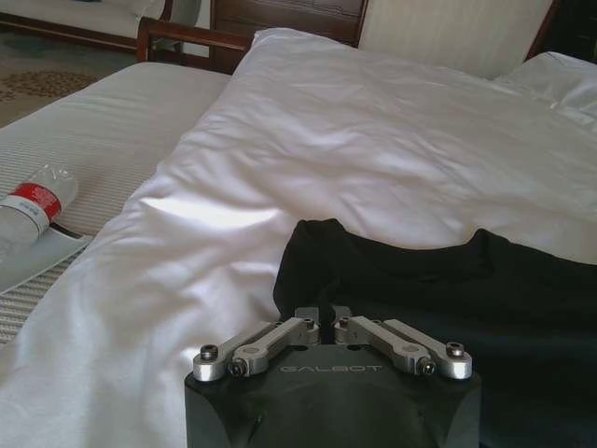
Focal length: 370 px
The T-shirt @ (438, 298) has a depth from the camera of 28.4 cm.
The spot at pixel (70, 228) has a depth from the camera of 55.2 cm.
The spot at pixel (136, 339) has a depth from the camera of 23.2 cm.
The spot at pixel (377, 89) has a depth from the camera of 87.5 cm.
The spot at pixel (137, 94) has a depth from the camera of 109.7 cm.
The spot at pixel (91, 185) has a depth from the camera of 65.9 cm.
